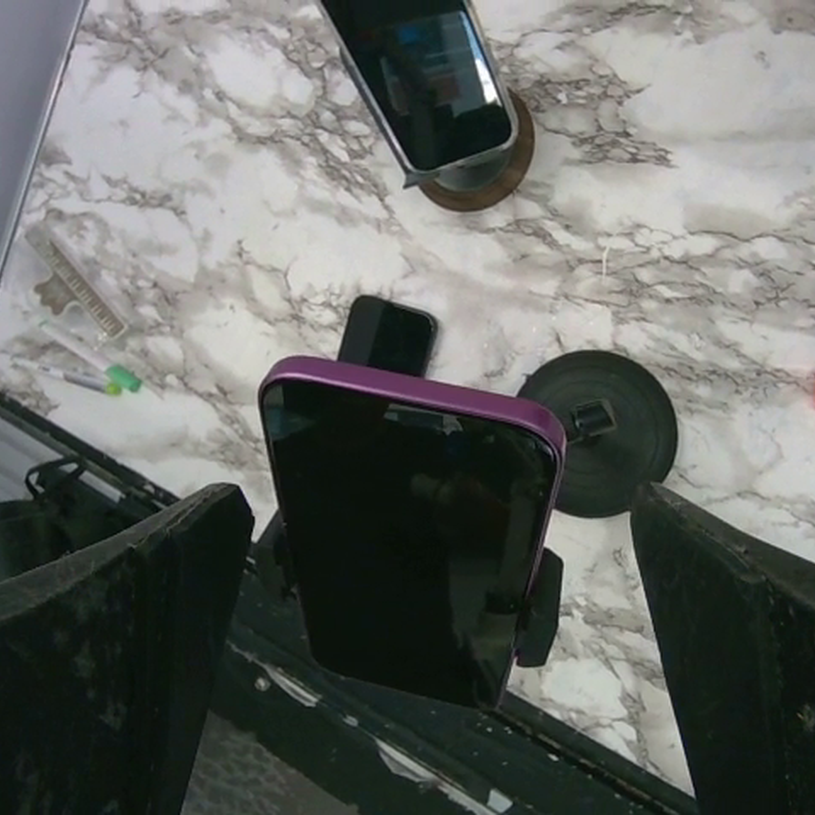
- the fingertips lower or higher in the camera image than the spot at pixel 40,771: Higher
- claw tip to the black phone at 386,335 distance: 14.0 in
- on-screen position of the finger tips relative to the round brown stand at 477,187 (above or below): Below
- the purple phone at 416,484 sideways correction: 0.2 in to the left
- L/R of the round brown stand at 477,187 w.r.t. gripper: Right
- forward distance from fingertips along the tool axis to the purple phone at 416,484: 0.3 in
